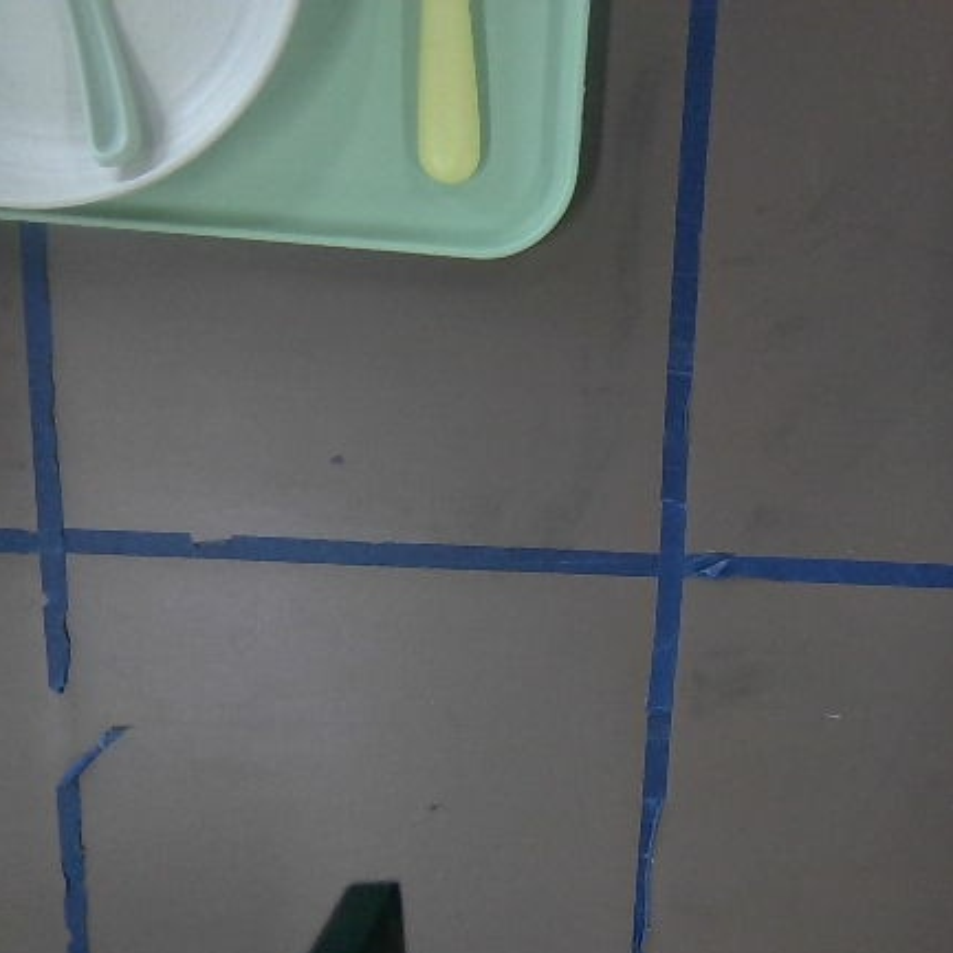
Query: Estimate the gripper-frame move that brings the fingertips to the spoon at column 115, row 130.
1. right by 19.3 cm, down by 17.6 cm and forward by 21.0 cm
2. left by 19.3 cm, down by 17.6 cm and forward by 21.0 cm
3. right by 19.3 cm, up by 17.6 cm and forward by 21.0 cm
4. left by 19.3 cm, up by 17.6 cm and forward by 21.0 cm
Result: 4
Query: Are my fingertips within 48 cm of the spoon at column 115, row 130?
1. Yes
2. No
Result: 1
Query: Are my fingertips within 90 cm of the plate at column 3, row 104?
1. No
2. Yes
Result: 2
